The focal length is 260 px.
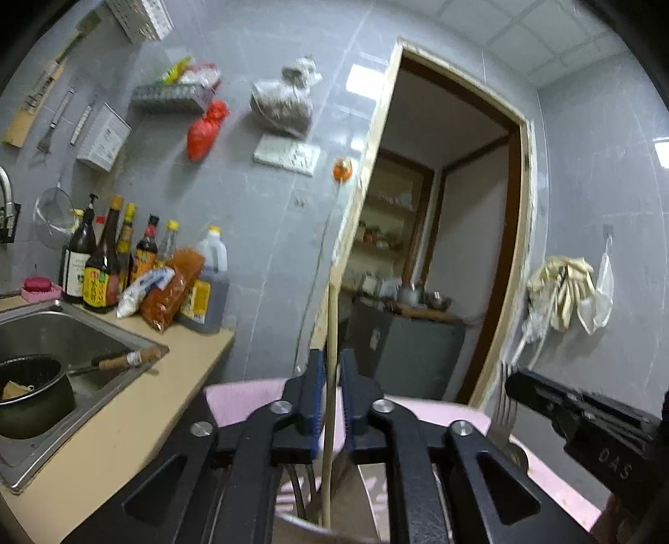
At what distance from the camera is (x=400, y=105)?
1331 mm

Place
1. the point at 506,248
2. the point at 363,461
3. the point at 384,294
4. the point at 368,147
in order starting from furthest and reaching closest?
the point at 384,294 → the point at 506,248 → the point at 368,147 → the point at 363,461

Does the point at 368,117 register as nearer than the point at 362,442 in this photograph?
No

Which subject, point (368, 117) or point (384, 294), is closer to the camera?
point (368, 117)

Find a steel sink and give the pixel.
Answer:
(63, 335)

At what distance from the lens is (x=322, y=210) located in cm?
66.4

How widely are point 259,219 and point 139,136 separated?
0.534m

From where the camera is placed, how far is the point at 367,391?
0.089 metres

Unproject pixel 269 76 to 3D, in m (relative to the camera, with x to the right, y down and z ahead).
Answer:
(-0.191, -0.676, 0.583)

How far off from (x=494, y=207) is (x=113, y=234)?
165.9 centimetres

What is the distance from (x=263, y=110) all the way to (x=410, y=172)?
1.782 m

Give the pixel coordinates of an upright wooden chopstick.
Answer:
[331,318]

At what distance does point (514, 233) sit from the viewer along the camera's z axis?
33.60 inches

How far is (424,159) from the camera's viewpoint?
1.912 m

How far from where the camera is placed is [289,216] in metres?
0.650

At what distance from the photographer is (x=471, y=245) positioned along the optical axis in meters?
1.384

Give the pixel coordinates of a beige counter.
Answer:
(126, 423)

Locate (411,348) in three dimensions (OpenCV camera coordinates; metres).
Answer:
(0.377, 0.264, 1.146)

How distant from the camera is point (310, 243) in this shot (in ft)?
2.195

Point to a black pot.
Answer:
(30, 397)

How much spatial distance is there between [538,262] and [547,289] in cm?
18.7
